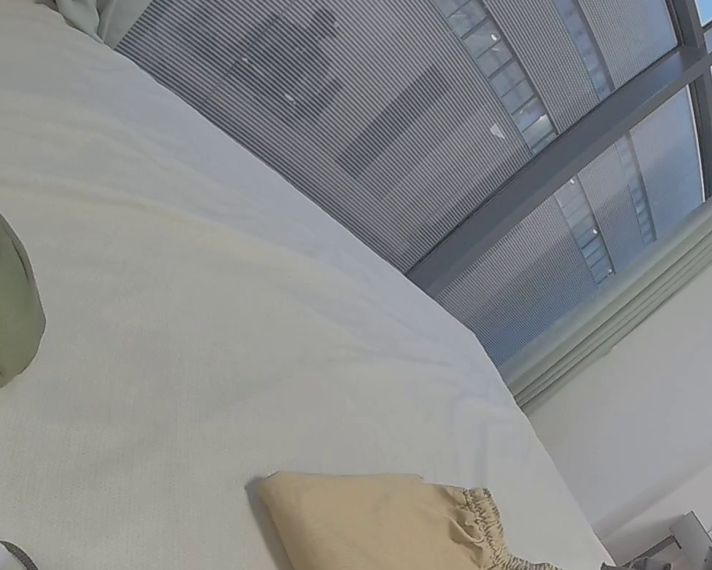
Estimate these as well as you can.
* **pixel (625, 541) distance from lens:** 1.547 meters
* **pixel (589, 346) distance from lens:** 1.771 meters
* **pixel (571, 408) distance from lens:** 1.880 meters
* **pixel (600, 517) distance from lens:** 1.599 meters
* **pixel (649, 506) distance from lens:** 1.493 meters
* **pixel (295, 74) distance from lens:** 1.107 meters
